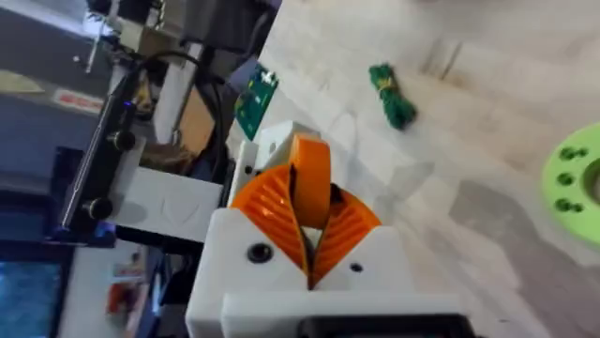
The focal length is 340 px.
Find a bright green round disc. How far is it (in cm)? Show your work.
Location: (572, 169)
Opposite edges: (570, 135), (570, 231)
Apparent size = 231 − 135 = 96 px
Real size ≈ 6.9 cm
Distance from the camera = focal length × real size ÷ apparent size = 340 × 6.9 ÷ 96 = 24.4 cm
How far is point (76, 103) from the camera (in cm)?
298.7
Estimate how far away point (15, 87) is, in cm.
274.7
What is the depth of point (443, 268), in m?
0.330
